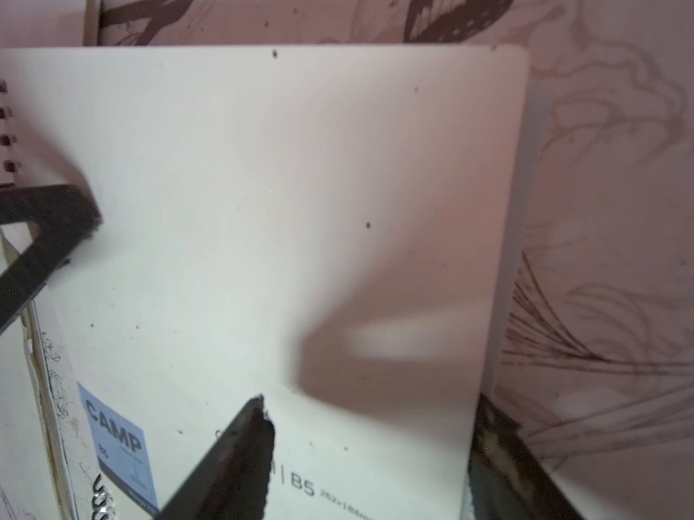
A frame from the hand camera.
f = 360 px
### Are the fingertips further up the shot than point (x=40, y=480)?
Yes

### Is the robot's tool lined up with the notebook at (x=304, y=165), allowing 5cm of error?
No

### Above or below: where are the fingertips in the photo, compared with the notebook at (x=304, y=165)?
Below

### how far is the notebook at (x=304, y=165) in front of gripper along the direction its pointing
0.9in

